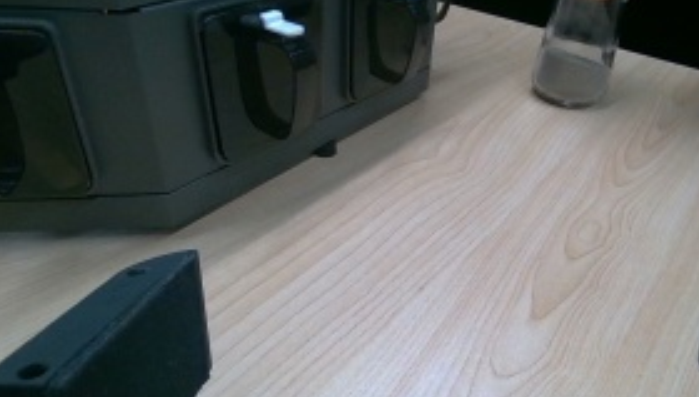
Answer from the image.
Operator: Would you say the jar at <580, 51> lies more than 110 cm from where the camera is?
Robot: No
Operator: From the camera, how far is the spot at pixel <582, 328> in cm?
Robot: 24.3
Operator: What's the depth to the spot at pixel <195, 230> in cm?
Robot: 29.7
